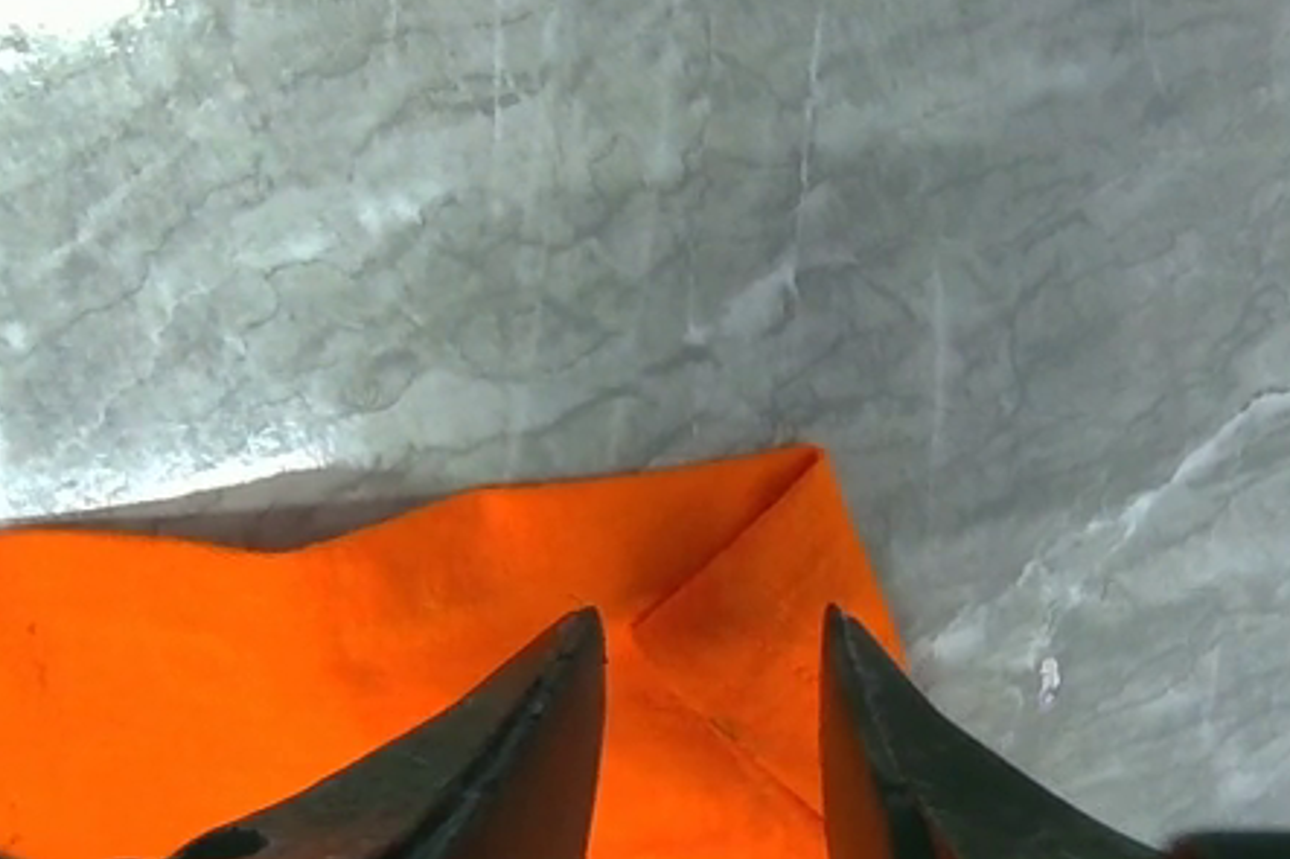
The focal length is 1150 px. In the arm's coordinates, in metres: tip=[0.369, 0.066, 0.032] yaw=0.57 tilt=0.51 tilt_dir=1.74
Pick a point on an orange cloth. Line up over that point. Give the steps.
Orange cloth: pixel (68, 697)
Where the gripper would land: (683, 575)
Offset right in the image ≈ -0.084 m
Offset up in the image ≈ -0.009 m
Image right, in the arm's axes = (cos(yaw), sin(yaw)) = (cos(0.57), sin(0.57)) = (0.842, 0.540)
Image up, in the arm's axes = (-sin(yaw), cos(yaw)) = (-0.540, 0.842)
Move = offset right × image right + offset up × image up = -0.084 × (0.842, 0.540) + (-0.009) × (-0.540, 0.842) = (-0.066, -0.053) m
Goal = tip + move = (0.369, 0.066) + (-0.066, -0.053) = (0.303, 0.013) m
Length of the move = √((-0.066)² + (-0.053)²) = 0.085 m
Lined up to begin with (within 0.02 m)? 0.085 ≥ 0.02, so no
